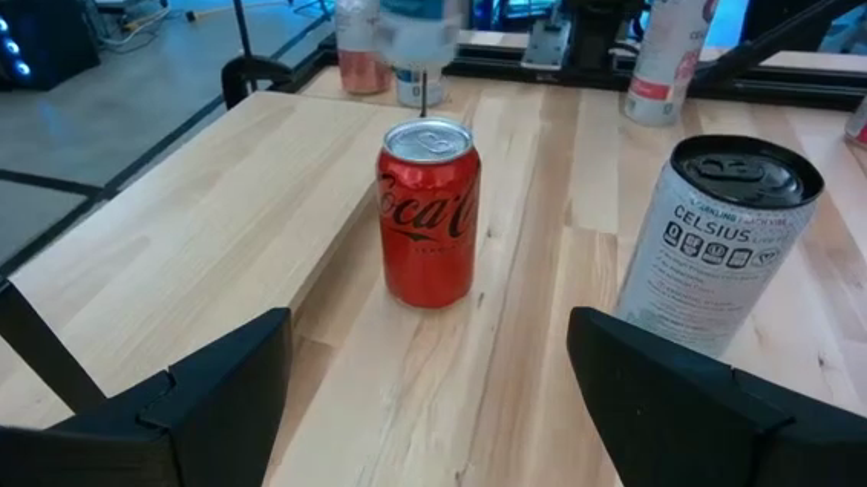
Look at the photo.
Lengthwise, the red Coca-Cola can comes in at around 0.132m.
To fit around the red Coca-Cola can, the fingers should spread 0.062m.
Relative to the camera, the red Coca-Cola can sits at a depth of 0.306m.
